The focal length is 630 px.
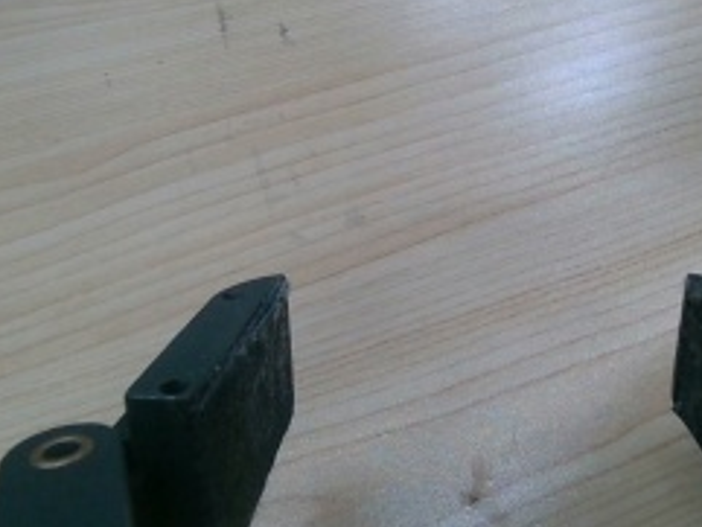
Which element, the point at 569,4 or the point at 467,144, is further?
the point at 569,4

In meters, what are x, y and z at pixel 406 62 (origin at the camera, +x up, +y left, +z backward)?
(0.069, -0.020, -0.218)

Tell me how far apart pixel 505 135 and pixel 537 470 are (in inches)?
4.10

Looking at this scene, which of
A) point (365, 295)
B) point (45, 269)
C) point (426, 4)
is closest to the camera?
point (365, 295)

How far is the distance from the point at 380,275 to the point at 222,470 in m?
0.091

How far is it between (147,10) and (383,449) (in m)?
0.208

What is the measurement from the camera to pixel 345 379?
0.144m

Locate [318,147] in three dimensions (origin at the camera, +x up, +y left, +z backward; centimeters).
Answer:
(3.5, 0.9, -19.5)

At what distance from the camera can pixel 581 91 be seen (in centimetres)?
19.7

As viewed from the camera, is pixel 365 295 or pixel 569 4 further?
pixel 569 4

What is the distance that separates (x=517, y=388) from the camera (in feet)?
0.445

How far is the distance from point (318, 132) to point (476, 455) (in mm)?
114

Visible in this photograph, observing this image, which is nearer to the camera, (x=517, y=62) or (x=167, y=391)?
(x=167, y=391)

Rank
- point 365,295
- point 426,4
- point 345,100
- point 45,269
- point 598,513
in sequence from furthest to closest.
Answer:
point 426,4 → point 345,100 → point 45,269 → point 365,295 → point 598,513

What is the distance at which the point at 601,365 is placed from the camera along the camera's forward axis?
0.446 feet

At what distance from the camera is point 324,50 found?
228 mm

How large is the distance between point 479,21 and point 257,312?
0.584 feet

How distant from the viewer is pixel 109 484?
63 mm

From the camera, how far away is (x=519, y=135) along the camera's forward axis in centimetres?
18.8

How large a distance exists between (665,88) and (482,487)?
0.143 meters

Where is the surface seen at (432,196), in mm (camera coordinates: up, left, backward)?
(19, -23, -176)

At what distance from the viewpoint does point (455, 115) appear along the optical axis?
19.7cm

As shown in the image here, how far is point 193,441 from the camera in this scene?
2.76 inches
